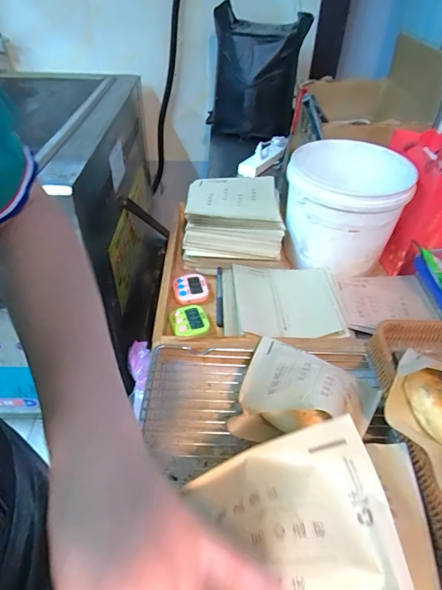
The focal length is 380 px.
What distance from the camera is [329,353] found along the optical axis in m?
0.544

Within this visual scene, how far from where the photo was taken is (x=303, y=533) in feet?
0.804

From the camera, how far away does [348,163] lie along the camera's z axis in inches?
30.15

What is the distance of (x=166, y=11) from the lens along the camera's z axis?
1373 millimetres

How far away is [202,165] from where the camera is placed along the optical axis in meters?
1.734

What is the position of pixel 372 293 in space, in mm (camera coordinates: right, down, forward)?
(271, -2, 685)

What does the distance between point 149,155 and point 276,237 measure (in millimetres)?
1197

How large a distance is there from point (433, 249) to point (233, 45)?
0.900m

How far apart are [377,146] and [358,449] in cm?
62.3

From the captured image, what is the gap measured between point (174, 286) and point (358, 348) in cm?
32.4

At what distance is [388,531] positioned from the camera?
249 millimetres

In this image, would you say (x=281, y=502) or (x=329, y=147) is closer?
(x=281, y=502)

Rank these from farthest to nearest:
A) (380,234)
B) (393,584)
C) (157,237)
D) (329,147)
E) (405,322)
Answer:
(157,237) > (329,147) > (380,234) > (405,322) > (393,584)

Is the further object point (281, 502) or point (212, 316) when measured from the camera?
point (212, 316)

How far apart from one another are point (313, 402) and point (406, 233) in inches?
18.10

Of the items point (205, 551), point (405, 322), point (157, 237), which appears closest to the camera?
point (205, 551)

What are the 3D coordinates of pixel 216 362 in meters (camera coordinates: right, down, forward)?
(-0.006, 0.093, 0.529)

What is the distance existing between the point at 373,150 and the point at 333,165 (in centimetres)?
8.5

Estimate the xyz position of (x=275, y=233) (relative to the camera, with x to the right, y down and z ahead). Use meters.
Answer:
(0.099, -0.110, 0.688)

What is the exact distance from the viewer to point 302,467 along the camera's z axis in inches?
11.25

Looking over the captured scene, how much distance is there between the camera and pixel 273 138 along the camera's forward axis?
1.207 meters

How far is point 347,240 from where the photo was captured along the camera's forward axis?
2.165 feet

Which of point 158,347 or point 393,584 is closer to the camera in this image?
point 393,584
